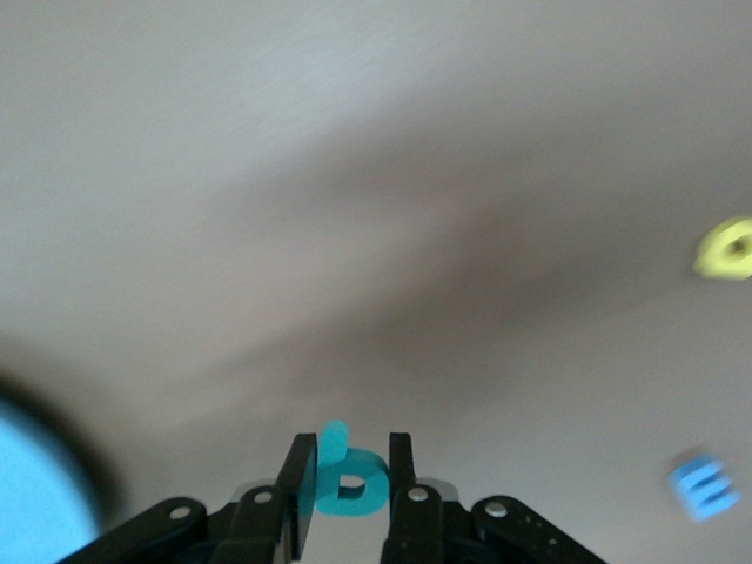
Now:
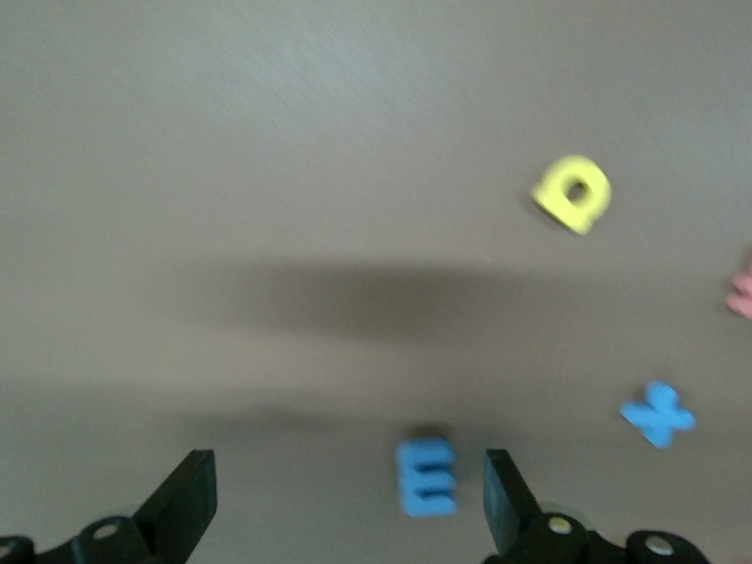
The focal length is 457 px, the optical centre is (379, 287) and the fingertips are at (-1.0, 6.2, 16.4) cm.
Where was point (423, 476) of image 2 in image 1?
[699, 490]
